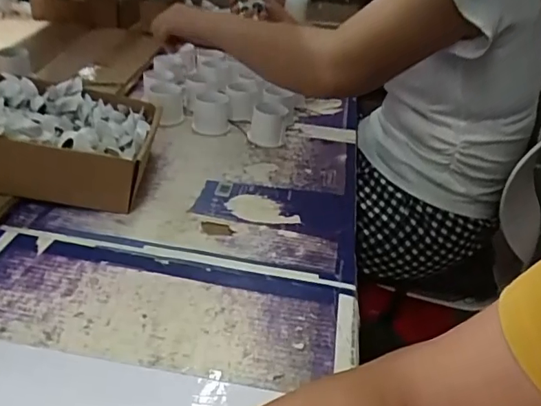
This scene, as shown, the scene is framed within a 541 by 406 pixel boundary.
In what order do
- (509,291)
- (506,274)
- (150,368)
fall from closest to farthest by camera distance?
(509,291) → (150,368) → (506,274)

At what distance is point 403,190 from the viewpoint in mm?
821

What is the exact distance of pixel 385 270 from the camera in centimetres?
86.8

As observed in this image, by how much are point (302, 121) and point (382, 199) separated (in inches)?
7.43

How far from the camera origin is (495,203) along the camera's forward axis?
82.3cm

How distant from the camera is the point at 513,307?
0.271 metres

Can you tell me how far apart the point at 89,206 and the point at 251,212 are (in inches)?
7.09

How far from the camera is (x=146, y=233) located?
52.9cm

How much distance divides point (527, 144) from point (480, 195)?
109 mm

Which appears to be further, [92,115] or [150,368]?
[92,115]

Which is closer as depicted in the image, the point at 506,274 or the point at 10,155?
the point at 10,155

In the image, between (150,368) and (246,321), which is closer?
(150,368)

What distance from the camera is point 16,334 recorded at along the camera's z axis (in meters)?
0.405

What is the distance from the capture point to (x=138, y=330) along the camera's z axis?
42.2cm

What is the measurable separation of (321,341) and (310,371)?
35 millimetres

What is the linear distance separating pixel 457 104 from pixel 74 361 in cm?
62.5

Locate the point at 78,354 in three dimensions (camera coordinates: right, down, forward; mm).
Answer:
(-150, 119, 394)

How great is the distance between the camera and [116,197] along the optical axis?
0.543 metres

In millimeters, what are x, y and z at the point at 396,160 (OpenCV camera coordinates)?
(209, -70, 833)

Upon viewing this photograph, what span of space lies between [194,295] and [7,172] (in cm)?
23.8

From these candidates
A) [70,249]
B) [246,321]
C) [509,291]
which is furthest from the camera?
[70,249]

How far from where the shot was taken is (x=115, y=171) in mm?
522

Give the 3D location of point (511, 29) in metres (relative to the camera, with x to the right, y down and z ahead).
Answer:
(0.327, -0.235, 0.685)
